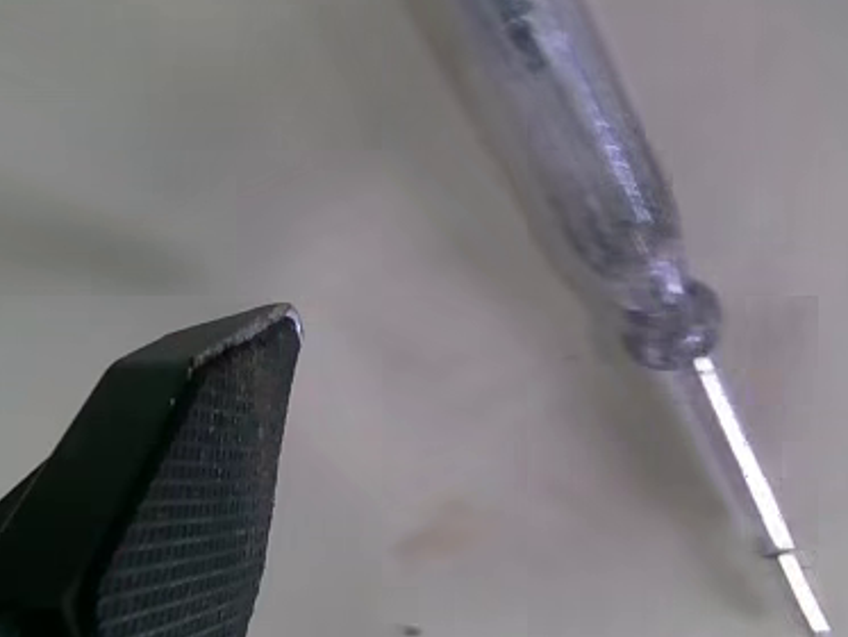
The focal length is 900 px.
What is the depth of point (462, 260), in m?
0.108
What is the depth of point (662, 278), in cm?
11.1
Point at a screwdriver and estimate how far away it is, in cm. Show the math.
Pixel: (551, 105)
Opposite edges: (557, 232), (666, 182)
Apparent size = √((666 - 557)² + (232 - 182)²) = 120 px
Real size ≈ 1.4 cm
Depth = focal length · real size / apparent size = 900 · 1.4 / 120 = 10.5 cm
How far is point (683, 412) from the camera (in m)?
0.119
